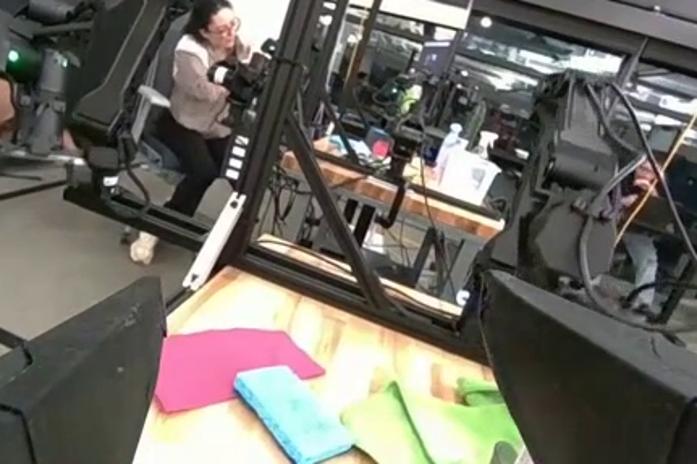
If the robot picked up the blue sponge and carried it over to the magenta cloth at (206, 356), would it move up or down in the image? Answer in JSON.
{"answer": "up"}

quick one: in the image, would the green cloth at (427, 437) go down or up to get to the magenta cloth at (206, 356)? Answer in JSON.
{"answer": "up"}

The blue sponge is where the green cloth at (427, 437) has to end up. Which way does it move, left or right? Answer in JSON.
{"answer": "left"}

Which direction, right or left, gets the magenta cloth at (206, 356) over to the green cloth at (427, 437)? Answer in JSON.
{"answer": "right"}

